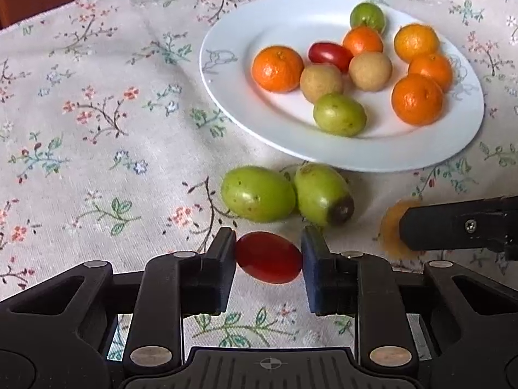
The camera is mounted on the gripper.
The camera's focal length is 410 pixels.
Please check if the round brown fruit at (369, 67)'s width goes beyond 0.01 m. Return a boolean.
True
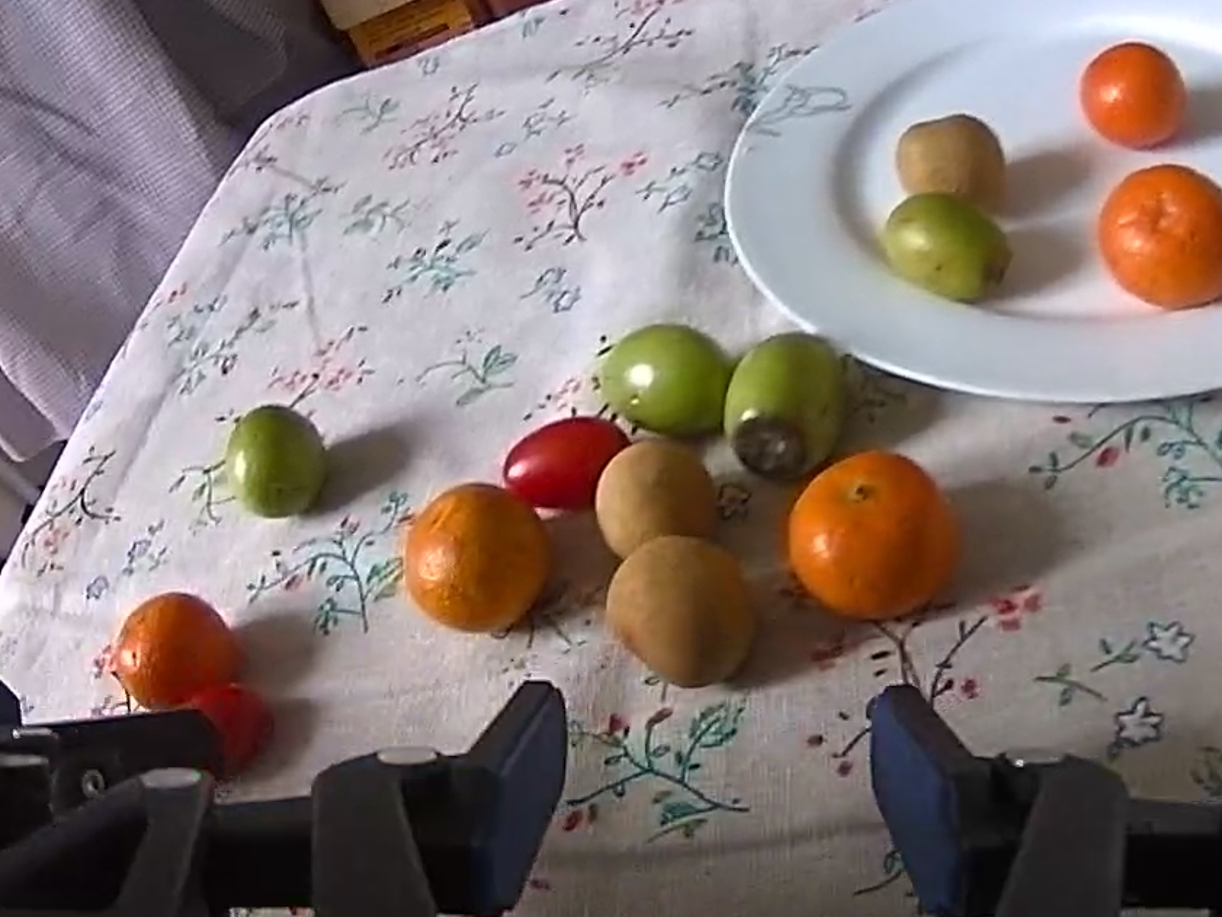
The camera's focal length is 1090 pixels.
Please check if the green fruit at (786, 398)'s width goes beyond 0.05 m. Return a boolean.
False
